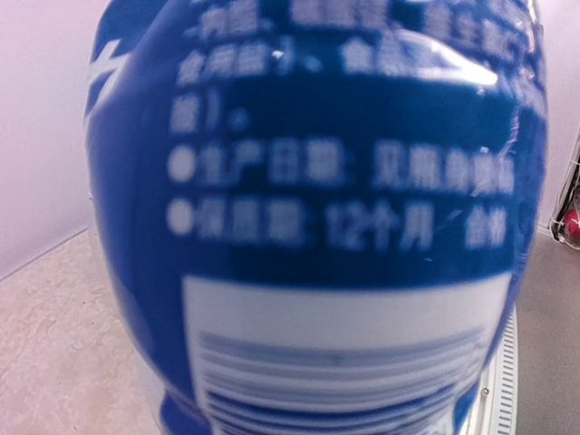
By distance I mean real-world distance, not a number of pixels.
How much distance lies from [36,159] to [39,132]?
0.170ft

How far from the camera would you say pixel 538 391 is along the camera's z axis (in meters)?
0.304

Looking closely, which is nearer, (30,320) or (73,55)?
(30,320)

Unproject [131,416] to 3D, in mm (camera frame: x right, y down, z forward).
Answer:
(-180, 225, 283)

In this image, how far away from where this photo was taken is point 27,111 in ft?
1.423

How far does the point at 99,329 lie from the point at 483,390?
53.5 centimetres

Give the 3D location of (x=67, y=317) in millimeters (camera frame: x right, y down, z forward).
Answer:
(-344, 153, 393)

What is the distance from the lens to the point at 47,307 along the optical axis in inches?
15.77

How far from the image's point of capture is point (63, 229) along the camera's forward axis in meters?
0.579

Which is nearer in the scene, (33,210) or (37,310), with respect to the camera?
(37,310)

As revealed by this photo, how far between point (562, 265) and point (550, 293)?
0.145 m

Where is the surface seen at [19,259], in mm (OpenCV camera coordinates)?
(-557, 85, 487)

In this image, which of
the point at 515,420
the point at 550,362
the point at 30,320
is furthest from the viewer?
the point at 30,320

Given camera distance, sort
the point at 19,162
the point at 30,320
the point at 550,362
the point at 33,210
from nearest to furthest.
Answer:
the point at 550,362 → the point at 30,320 → the point at 19,162 → the point at 33,210

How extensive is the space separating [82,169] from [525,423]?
89.0cm

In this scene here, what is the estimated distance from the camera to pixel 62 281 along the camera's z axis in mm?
458

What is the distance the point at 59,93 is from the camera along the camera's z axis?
0.483 meters

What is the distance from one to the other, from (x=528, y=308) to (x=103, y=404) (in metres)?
0.668

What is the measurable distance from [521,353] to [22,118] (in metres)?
0.937

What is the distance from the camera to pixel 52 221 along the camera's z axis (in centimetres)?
54.7

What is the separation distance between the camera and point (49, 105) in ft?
1.549

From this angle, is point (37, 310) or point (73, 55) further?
point (73, 55)

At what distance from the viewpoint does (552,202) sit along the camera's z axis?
0.674 metres
